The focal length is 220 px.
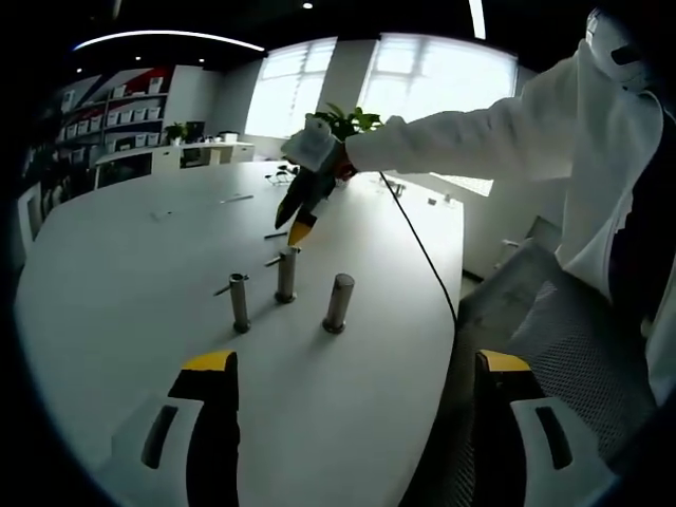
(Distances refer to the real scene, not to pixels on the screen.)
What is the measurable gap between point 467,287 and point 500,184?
45.19 inches

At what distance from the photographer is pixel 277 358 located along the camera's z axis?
188 millimetres

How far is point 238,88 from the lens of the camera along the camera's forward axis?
3.23 metres

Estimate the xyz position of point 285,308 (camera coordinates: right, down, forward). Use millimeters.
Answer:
(-77, 59, 248)

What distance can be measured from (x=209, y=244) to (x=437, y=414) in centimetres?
39.9

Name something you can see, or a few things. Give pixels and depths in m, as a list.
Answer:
- white sleeve [496, 127]: 0.217 m

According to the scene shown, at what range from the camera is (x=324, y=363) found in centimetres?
19.7

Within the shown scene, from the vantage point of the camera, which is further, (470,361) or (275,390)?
(470,361)

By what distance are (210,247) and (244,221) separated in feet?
0.41

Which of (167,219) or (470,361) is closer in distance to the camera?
(470,361)

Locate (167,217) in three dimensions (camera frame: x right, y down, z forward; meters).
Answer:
(-0.402, -0.090, 0.359)

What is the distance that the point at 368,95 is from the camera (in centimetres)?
224.3

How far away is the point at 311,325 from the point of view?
0.776 ft

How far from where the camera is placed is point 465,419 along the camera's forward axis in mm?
165

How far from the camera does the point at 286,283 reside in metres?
0.25

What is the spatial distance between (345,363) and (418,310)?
14.9 centimetres

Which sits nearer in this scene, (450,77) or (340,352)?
(340,352)

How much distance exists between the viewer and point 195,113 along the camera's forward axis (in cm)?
338.2
